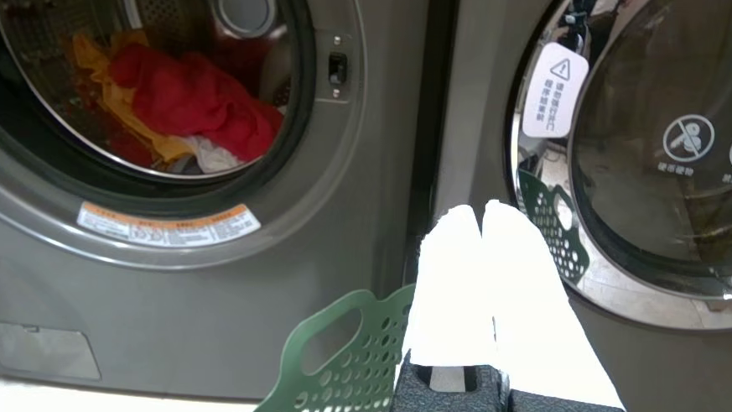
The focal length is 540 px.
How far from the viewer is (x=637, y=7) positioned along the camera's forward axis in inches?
19.65

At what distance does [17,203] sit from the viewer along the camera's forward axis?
757 mm

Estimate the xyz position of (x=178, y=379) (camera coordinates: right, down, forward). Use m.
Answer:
(-0.292, 0.273, 0.884)

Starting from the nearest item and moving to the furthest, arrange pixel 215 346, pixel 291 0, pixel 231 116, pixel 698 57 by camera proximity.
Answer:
pixel 698 57, pixel 291 0, pixel 215 346, pixel 231 116

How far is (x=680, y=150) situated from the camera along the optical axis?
22.26 inches

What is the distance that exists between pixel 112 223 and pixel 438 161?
17.39 inches

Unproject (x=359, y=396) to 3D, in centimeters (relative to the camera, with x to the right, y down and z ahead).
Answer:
(-0.8, 25.0, 71.2)

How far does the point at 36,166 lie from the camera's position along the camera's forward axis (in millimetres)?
742

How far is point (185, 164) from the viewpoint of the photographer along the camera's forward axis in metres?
1.010

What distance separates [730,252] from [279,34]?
87.1 cm

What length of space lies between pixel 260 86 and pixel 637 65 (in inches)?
32.31

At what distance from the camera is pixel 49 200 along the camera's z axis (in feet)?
2.497

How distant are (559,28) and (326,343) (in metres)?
0.507

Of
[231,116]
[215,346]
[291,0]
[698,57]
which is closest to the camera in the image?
[698,57]

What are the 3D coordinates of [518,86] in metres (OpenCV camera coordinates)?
(0.160, -0.125, 0.565)

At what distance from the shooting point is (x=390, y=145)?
0.656 m

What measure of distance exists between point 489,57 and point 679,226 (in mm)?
308

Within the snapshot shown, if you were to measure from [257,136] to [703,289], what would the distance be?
0.758m

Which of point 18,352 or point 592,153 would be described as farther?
point 18,352

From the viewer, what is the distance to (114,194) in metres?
0.757

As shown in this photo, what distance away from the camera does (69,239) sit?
2.512 feet

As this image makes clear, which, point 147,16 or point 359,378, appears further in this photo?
point 147,16

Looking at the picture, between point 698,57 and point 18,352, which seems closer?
point 698,57
